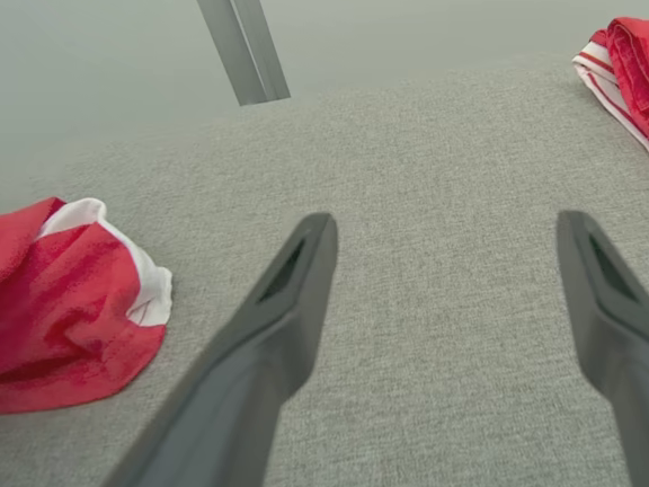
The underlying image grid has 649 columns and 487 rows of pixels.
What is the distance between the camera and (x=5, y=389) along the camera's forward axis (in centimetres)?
26.4

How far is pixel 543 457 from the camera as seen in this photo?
0.181 meters

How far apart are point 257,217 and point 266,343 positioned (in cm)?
23.7

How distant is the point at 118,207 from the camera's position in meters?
0.363

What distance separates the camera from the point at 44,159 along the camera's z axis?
0.466m

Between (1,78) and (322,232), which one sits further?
(1,78)

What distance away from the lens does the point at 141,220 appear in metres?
0.345

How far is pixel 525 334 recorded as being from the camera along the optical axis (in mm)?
214

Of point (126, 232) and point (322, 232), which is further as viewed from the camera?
point (126, 232)

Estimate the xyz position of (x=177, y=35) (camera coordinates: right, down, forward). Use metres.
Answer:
(-0.191, -0.273, 0.751)

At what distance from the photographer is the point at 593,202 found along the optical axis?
257 mm

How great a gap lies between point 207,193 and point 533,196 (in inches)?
7.60

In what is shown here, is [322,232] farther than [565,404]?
No

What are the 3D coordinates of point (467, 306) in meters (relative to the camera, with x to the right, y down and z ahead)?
(0.060, 0.027, 0.231)

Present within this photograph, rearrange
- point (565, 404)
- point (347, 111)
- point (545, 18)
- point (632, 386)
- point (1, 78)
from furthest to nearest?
point (1, 78) > point (545, 18) > point (347, 111) > point (565, 404) > point (632, 386)

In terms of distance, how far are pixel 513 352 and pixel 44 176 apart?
36.5cm

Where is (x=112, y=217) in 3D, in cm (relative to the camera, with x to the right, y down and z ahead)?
(-12.4, -1.7, 35.8)

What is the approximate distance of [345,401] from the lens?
0.217m

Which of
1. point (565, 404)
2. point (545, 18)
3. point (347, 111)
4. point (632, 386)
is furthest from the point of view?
point (545, 18)

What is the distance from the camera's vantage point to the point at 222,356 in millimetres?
82

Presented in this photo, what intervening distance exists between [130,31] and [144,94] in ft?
0.294

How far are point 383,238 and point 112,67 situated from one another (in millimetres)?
645

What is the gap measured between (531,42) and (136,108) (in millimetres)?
558
